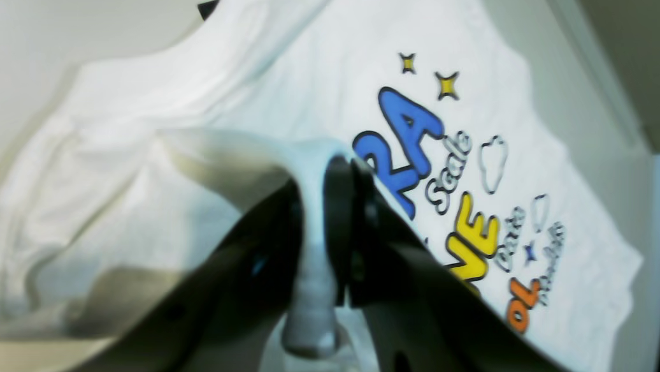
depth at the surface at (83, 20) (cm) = 14
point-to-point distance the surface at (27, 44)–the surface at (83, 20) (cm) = 2
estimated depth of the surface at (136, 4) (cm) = 15
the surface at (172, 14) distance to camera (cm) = 15
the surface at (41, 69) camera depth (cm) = 13
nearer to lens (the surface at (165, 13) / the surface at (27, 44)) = surface at (27, 44)
